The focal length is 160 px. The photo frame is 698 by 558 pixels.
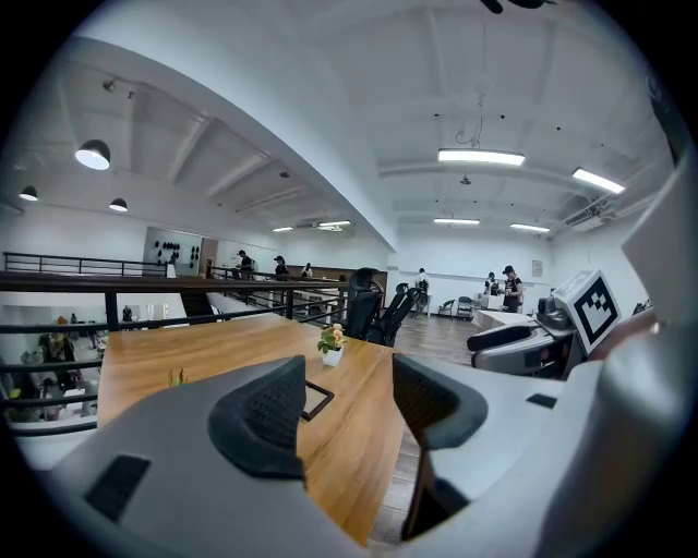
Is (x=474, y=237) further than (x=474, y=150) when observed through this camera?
Yes

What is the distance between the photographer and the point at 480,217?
3.966 metres

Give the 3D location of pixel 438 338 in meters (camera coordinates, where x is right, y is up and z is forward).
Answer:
(1.892, -1.305, 3.119)

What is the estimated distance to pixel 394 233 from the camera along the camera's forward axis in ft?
15.650

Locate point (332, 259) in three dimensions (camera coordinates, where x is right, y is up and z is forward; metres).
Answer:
(-0.619, 0.605, 5.719)

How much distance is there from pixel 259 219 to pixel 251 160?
9.469ft

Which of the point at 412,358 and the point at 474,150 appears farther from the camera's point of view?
the point at 474,150

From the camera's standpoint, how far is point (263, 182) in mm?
3614

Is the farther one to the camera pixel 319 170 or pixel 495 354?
pixel 319 170

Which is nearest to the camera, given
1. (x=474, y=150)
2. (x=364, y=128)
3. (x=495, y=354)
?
(x=495, y=354)

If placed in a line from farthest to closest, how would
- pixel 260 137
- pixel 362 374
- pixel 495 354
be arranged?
pixel 260 137 > pixel 362 374 > pixel 495 354

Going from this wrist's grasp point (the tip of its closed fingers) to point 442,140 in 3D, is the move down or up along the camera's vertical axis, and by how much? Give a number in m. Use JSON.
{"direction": "up", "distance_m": 2.379}

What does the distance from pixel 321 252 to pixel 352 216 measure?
10.826ft

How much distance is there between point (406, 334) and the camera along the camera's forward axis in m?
3.371

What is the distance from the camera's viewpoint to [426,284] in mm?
4991

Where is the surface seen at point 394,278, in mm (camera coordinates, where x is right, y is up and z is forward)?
(1480, -46, 5346)

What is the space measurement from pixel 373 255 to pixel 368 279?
4.340 m

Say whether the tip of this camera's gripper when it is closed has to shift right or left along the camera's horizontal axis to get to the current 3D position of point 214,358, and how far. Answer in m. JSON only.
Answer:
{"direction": "left", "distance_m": 0.481}

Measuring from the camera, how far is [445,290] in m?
4.887

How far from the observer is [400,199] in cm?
418.2

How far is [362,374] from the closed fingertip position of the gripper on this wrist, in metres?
0.511

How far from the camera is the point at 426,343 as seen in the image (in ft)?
9.292

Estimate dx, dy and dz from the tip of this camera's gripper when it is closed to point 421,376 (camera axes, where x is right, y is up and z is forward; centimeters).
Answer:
(2.5, 0.8, -4.5)

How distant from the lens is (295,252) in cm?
580.4

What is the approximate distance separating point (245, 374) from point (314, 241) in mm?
6044

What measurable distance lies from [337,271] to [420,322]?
3.091m

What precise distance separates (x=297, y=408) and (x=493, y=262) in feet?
20.720
